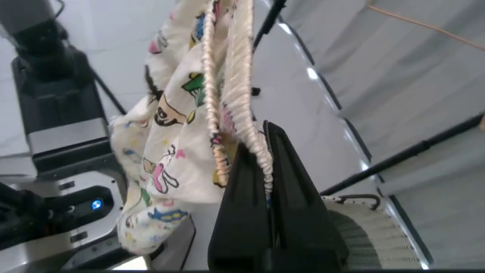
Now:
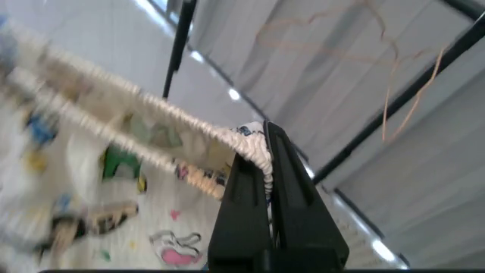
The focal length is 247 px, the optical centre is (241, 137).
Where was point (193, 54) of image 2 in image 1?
[282, 25]
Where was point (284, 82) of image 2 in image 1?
[370, 71]
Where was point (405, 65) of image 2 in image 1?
out of view
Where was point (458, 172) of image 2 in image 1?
out of view
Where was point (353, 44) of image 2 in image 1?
[469, 42]
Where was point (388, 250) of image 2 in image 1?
out of view
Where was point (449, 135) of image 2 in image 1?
out of view
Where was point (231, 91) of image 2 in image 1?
[310, 70]
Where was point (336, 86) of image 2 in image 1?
[430, 88]
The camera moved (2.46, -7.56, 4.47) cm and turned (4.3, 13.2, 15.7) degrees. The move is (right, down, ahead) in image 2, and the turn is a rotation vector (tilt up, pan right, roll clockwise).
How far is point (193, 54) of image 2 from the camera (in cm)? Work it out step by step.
In image 1: (282, 25)
Lens distortion: small
Corrected for the turn = (282, 25) rotated by (-4.3, -13.2, -15.7) degrees = (197, 47)
Parallax in y = 47 − 54 = -7 px, too small to triangulate
Depth by eye ≈ 198.4 cm
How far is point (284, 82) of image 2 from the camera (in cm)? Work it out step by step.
In image 1: (370, 71)
Lens distortion: small
Corrected for the turn = (370, 71) rotated by (-4.3, -13.2, -15.7) degrees = (286, 73)
Parallax in y = 73 − 82 = -9 px, too small to triangulate
Depth by eye ≈ 163.6 cm
